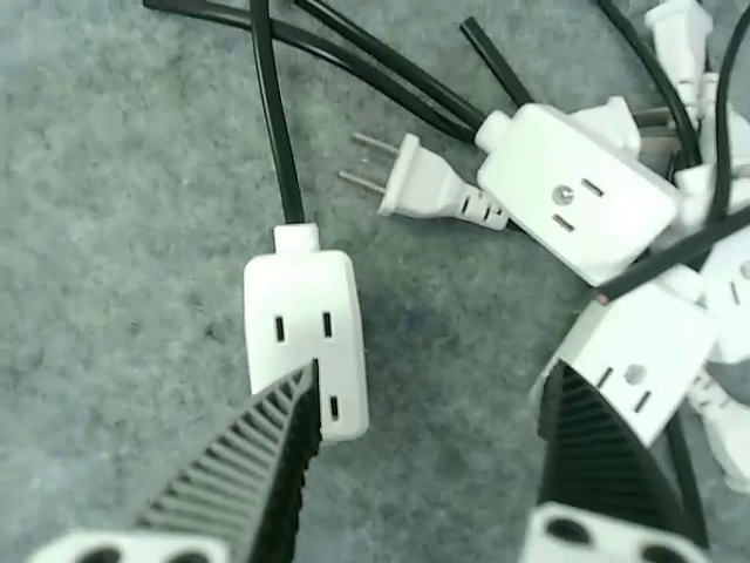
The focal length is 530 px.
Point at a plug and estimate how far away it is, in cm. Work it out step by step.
Location: (302, 316)
Endpoints: (246, 338), (361, 329)
Apparent span = sqrt((361 - 246)^2 + (338 - 329)^2) = 115 px
Physical span ≈ 2.9 cm
Depth = focal length * physical span / apparent span = 530 * 2.9 / 115 = 13.4 cm
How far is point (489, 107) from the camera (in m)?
0.18
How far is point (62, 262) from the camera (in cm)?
15.6
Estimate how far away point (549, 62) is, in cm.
18.2
